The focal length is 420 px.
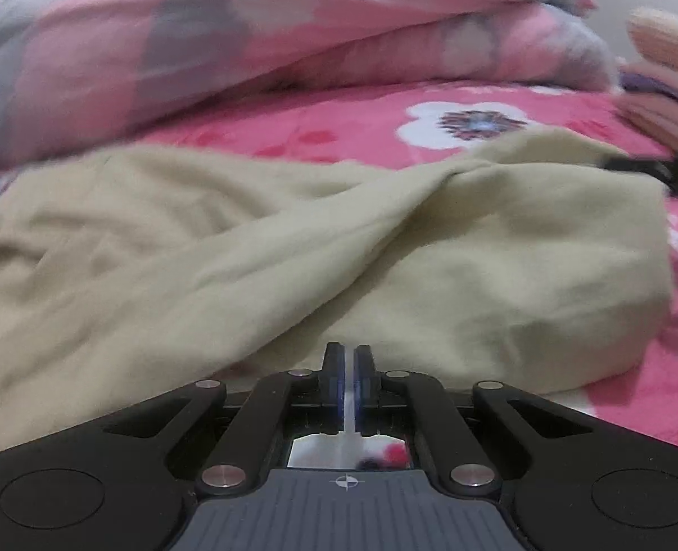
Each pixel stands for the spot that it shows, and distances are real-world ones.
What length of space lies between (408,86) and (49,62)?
588 millimetres

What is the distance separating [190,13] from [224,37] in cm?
5.8

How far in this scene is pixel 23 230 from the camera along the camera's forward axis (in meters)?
0.276

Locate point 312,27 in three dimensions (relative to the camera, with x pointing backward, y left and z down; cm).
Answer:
(-51.6, 3.9, -34.7)

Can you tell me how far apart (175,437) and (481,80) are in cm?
83.5

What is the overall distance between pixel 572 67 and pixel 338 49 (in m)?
0.557

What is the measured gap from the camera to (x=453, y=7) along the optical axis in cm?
59.6

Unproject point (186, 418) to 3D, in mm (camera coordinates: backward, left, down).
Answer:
(-81, 32, 30)

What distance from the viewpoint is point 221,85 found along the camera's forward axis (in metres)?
0.532

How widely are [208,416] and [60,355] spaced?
0.408 ft

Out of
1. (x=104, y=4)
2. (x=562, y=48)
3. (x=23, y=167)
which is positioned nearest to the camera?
(x=104, y=4)

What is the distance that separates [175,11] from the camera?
1.386 ft

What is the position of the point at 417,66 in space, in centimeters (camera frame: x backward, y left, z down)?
(-67.6, -14.0, -37.3)

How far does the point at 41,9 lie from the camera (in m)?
0.361

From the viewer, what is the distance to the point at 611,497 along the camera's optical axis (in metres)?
0.051

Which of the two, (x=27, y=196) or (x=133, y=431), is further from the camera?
(x=27, y=196)

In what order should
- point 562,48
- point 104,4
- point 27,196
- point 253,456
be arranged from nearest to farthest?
point 253,456
point 27,196
point 104,4
point 562,48

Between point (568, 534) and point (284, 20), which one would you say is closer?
point (568, 534)

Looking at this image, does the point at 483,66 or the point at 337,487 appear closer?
the point at 337,487

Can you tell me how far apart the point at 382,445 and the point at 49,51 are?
56.9cm

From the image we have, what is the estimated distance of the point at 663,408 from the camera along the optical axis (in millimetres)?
158

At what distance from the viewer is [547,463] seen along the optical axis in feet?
0.204

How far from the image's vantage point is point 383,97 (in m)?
0.655
